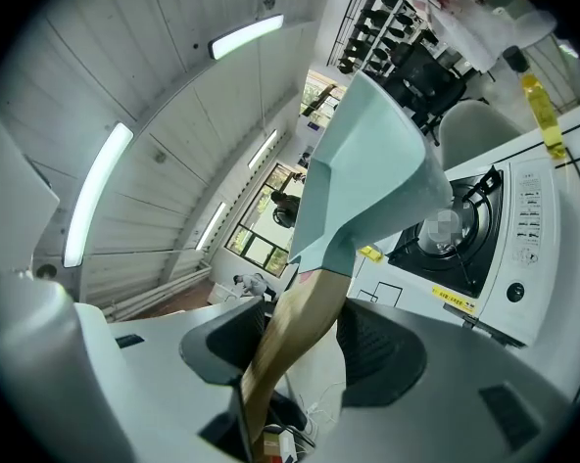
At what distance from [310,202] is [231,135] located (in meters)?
3.13

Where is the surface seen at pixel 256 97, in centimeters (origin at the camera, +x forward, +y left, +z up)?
(223.8, 69.2, 257.1)

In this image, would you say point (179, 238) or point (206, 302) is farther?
point (206, 302)

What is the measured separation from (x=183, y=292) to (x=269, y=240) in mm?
2774

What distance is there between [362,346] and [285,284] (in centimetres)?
485.3

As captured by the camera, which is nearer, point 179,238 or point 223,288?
point 179,238

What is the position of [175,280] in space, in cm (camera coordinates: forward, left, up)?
(272.2, 245.9, -106.0)

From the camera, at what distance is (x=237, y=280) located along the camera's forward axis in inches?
159.54

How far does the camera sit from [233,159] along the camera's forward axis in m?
2.87

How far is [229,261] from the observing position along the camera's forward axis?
14.656 feet

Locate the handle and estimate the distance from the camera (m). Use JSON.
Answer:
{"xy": [294, 334], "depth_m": 0.067}

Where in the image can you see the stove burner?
(455, 230)

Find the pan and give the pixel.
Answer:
(371, 171)

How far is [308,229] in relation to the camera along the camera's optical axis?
0.541 ft

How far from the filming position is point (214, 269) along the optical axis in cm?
440.4

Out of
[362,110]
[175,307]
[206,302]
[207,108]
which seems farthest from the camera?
[206,302]

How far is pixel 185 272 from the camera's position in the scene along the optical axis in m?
3.45

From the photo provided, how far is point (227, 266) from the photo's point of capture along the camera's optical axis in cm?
445.7

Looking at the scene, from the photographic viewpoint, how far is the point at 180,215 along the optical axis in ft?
8.08

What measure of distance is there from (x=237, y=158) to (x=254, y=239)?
2466 millimetres
